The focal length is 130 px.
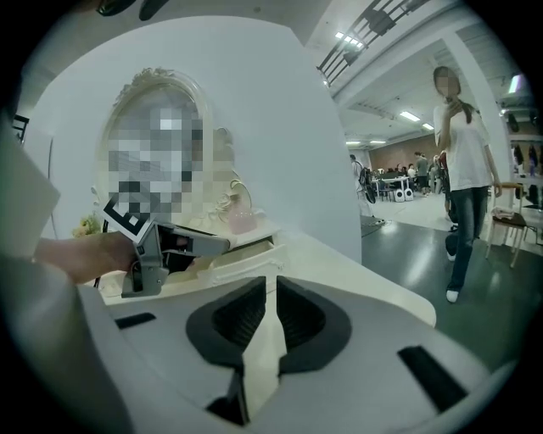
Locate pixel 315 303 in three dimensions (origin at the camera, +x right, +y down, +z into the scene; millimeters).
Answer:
(25, 50, 62)

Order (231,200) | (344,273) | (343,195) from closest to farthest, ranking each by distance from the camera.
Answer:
(344,273)
(231,200)
(343,195)

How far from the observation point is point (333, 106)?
0.48 meters

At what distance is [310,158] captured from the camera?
0.47 meters

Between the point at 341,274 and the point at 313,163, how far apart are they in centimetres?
41.8

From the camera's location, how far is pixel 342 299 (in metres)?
0.07

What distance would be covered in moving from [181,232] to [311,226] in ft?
1.48

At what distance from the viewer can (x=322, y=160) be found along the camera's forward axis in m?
0.49

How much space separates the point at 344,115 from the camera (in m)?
2.63

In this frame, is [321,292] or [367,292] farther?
[367,292]

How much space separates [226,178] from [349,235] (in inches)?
23.54

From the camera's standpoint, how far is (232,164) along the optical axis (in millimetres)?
383

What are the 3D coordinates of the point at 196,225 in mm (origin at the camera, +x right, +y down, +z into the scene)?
(-241, 34, 376)

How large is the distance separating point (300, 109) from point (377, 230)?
2.38m

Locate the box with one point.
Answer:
(246,255)

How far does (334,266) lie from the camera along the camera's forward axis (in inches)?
9.38

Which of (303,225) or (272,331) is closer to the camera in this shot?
(272,331)

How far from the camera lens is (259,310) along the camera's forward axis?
0.10 metres
